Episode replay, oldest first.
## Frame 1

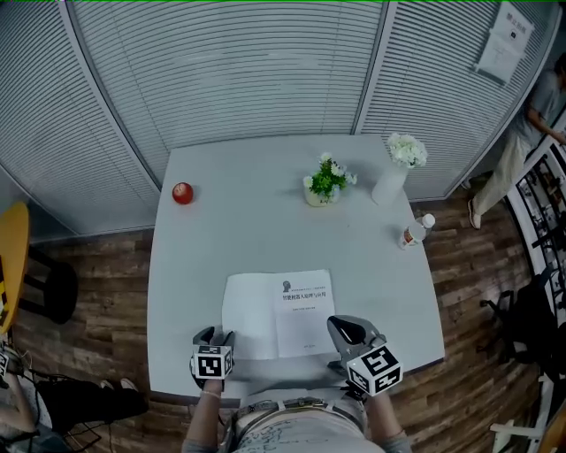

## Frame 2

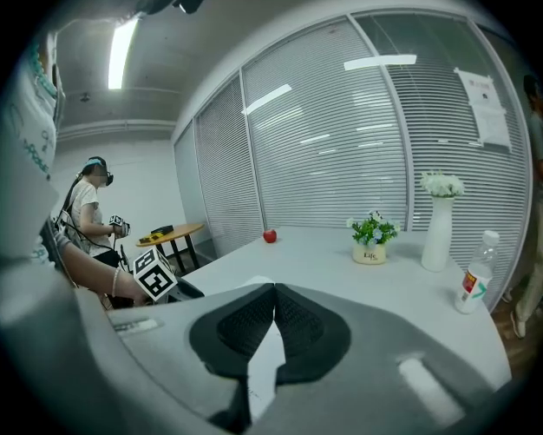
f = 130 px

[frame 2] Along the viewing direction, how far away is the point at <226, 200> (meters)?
1.508
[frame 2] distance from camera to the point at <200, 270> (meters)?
0.545
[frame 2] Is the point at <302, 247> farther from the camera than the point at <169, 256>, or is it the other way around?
point at <169, 256>
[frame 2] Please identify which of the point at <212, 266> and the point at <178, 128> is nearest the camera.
point at <212, 266>
